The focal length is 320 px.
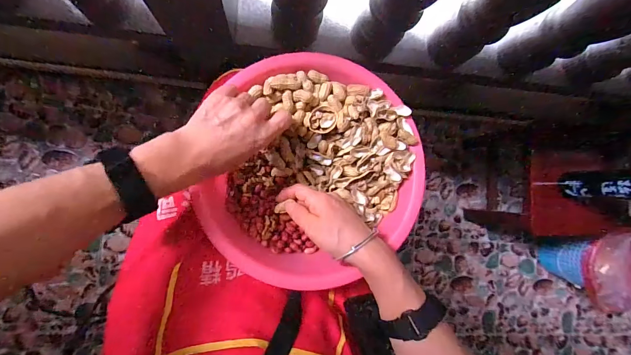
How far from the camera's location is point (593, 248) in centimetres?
88.1

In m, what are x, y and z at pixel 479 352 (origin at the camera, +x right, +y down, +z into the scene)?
(0.549, 0.585, 1.065)

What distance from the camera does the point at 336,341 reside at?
35.0 centimetres

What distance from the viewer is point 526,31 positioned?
0.723m

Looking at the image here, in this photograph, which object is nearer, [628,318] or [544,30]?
[544,30]

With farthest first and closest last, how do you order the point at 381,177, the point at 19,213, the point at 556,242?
the point at 556,242 → the point at 381,177 → the point at 19,213

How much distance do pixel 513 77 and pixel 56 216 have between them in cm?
100.9

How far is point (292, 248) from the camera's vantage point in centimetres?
40.0

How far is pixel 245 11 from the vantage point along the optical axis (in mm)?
728

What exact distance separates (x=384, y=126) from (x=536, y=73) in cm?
69.1

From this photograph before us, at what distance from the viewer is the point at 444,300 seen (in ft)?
3.454

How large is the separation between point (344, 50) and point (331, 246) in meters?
0.578

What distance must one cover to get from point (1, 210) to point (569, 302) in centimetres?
153.3

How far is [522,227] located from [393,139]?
3.046 feet

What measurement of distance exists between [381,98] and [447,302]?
915 mm

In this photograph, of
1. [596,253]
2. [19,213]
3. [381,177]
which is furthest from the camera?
[596,253]

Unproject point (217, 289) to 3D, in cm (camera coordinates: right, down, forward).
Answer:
(-10.6, 12.1, 34.4)

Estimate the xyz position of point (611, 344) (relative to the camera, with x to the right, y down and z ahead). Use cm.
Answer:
(114.6, 64.5, 123.0)

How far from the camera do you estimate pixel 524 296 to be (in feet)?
3.652

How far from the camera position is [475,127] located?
39.56 inches

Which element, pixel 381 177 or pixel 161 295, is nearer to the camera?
pixel 161 295

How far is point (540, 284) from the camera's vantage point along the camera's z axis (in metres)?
1.127

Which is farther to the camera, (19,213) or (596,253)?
(596,253)
